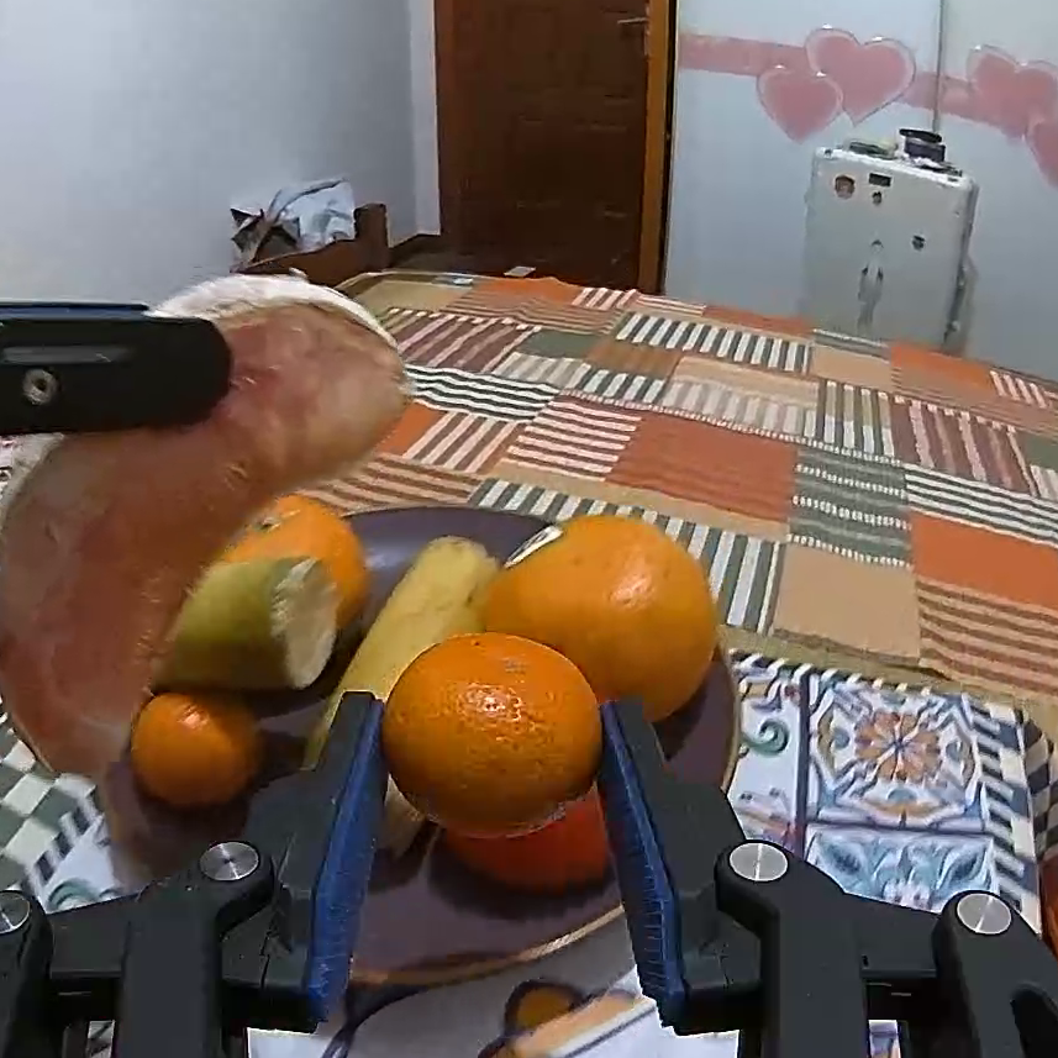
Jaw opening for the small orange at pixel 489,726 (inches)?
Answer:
roughly 1.3 inches
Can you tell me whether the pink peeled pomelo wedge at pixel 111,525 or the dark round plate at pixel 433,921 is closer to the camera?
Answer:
the pink peeled pomelo wedge
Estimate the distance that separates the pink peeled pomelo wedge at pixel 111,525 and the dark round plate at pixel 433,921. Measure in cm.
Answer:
roughly 11.9 centimeters
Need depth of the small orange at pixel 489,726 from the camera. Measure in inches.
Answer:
roughly 4.1 inches
